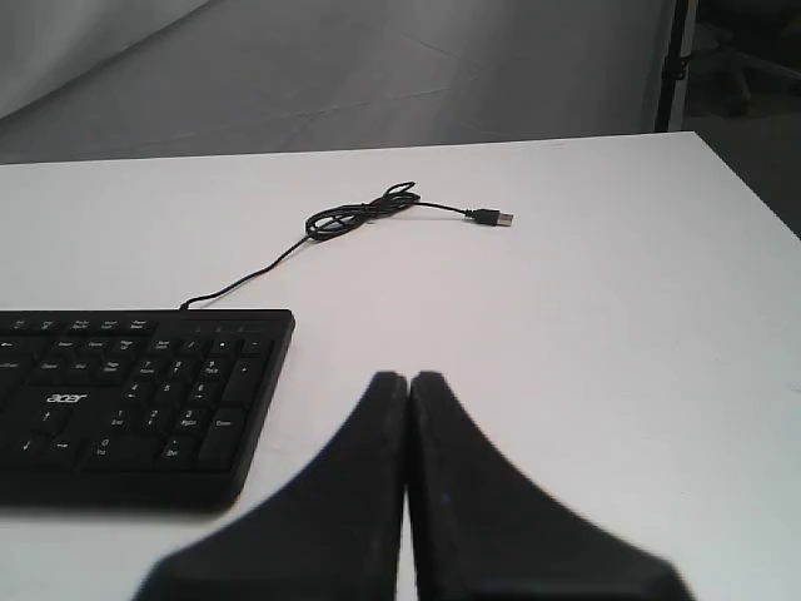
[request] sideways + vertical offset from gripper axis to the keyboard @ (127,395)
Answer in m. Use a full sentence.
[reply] The in-plane displacement from the gripper axis to the keyboard @ (127,395) amounts to 0.142m to the left and 0.098m down.
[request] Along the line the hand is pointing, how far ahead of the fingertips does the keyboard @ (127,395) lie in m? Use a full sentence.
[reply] The gripper's remaining advance to be level with the keyboard @ (127,395) is 0.183m.
